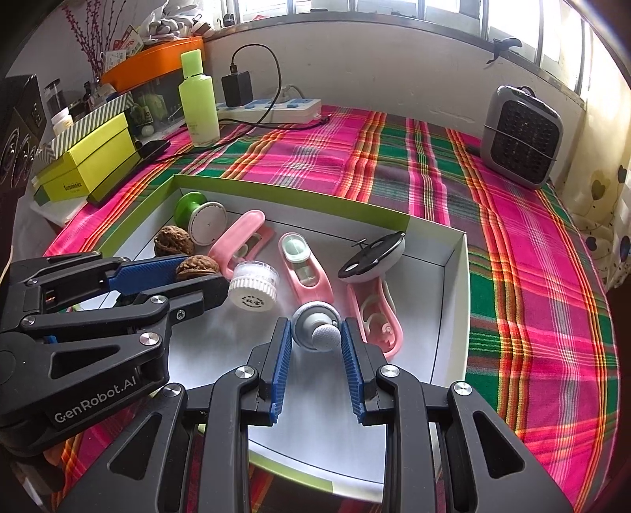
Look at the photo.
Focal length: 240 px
Input: If I drew a straight line from the green-rimmed box at pixel (454, 284) to the small grey round-headed gadget at pixel (316, 326), how long would it be, in inches? Round it.
Output: 3
Input: Let me know the depth of the point at (272, 323). Report lengths in inches. Round it.
Output: 5
Input: What is the distance between the camera and the point at (359, 265), in inches? Round it.
Output: 5
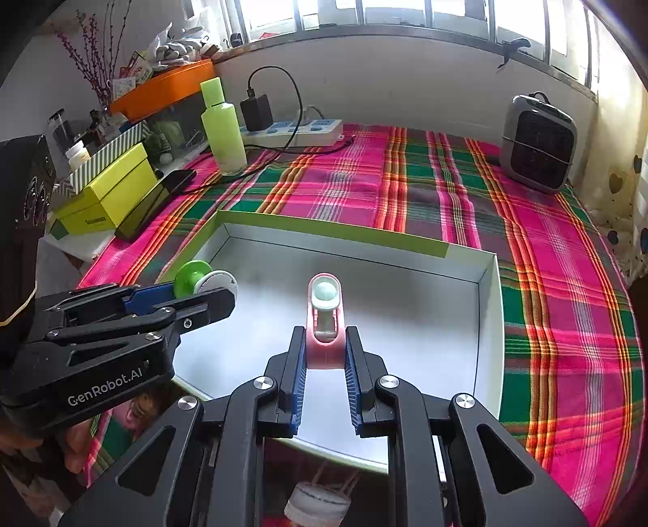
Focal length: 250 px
Input: If I drew a straight line from the point at (274, 124) to the point at (249, 169), how long would it be, in inches? Round it.
Output: 6
Input: Let me know the depth of the pale green roller at pixel (325, 314). Report lengths in inches. Round it.
Output: 5
Input: What is the distance between the camera and the spool at pixel (205, 280), in inches? Round it.
Output: 6
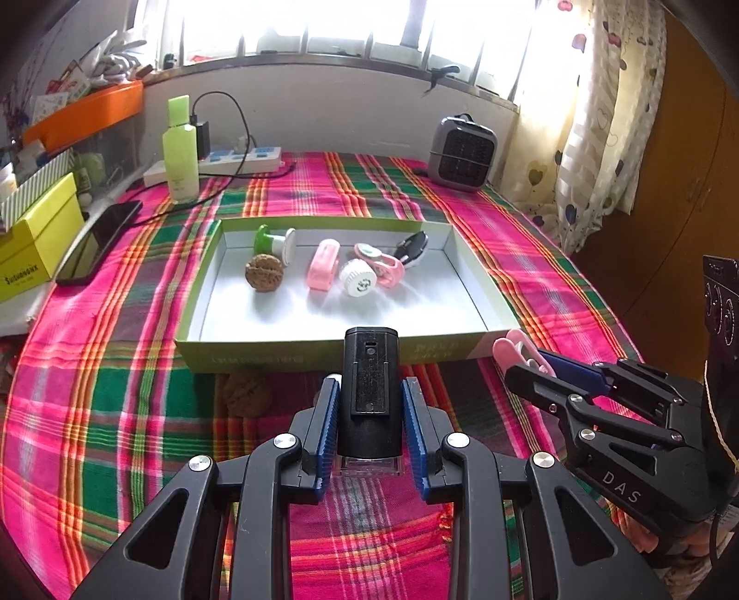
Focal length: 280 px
Input: If I drew a straight line from the point at (187, 418) to the white round cap at pixel (358, 278), how long would it be, in inches? Round it.
Output: 6
Input: Let me know the depth of the white round cap at pixel (358, 278). Report lengths in inches. Round it.
Output: 9
Input: What is the distance between the camera and the point at (501, 273), in inches? Round it.
Output: 12
